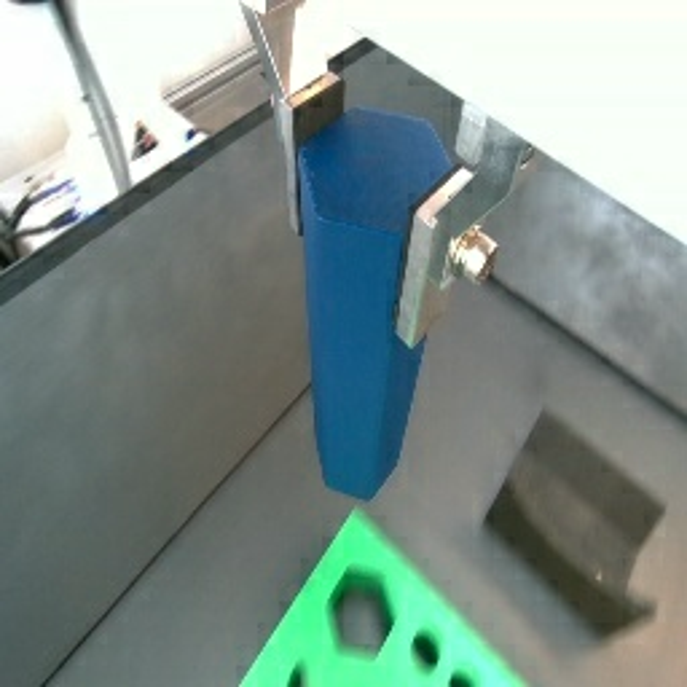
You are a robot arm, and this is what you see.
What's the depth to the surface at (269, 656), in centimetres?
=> 31.1 centimetres
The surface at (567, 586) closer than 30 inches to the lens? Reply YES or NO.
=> YES
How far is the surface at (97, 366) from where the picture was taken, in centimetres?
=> 36.3 centimetres
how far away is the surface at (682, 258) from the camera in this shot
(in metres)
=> 0.454 metres
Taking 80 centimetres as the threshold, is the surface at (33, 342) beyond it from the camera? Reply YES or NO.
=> NO
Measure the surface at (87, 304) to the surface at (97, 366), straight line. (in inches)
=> 1.6 inches
